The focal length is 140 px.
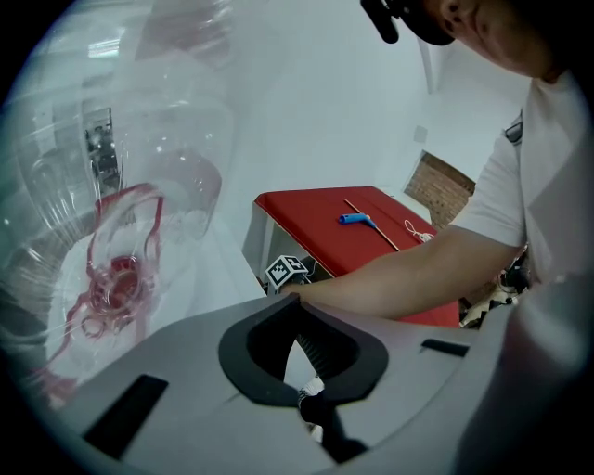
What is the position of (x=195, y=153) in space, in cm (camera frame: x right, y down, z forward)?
(-26.1, -21.0, 28.0)

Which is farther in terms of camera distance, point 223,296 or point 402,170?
point 402,170

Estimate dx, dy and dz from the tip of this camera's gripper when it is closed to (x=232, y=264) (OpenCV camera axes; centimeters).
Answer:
(-9.2, -1.5, 5.8)

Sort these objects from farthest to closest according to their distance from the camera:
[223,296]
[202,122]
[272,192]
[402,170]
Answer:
[402,170] → [272,192] → [202,122] → [223,296]

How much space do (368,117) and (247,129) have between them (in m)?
0.676

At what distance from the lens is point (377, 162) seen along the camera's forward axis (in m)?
0.937

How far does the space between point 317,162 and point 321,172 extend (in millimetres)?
62

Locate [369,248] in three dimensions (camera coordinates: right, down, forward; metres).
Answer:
(0.241, 0.043, 0.435)

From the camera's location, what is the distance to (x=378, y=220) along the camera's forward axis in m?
0.615

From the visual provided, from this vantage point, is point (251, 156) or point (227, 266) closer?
point (227, 266)

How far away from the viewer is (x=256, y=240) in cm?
64.5

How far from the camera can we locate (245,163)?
0.394 metres

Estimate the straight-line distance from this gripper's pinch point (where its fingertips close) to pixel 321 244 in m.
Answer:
0.288

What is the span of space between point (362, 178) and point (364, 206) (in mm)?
376

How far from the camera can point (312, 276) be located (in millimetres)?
1144

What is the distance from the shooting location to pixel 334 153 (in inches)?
24.13

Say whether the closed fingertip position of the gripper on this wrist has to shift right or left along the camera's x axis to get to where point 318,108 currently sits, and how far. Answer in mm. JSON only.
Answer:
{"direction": "right", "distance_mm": 71}

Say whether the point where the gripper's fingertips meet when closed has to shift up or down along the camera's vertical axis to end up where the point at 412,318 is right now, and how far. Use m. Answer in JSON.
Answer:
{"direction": "down", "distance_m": 0.159}

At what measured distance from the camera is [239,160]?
0.375 meters

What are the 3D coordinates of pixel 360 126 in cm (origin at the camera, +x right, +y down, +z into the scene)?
(33.3, -57.7, 59.3)

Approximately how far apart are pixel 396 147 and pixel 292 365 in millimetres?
1586

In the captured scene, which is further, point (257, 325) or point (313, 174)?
point (313, 174)

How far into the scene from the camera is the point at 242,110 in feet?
0.934

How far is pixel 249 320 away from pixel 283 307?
24 millimetres

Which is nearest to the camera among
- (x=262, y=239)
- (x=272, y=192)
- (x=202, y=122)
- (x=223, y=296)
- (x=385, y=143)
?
(x=223, y=296)

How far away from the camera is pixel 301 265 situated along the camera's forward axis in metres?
0.394

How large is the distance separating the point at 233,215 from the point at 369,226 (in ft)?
1.763
